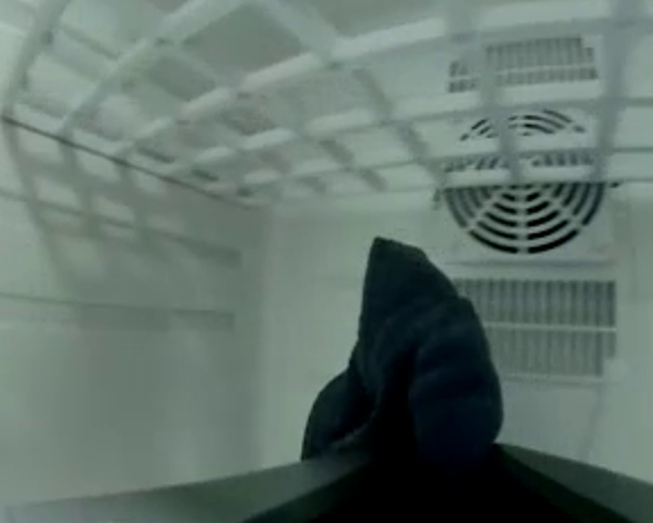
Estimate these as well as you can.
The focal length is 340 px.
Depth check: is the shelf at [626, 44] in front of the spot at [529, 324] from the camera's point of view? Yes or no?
Yes.

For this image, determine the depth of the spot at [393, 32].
Maybe 77 mm.

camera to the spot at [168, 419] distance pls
Its depth is about 193 mm.

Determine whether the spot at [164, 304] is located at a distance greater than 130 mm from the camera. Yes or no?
Yes.

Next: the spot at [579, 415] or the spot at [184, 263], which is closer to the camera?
Should be the spot at [579, 415].

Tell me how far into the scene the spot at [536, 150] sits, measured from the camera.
The depth is 106 mm.

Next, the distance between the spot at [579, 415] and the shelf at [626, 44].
Around 155 mm.

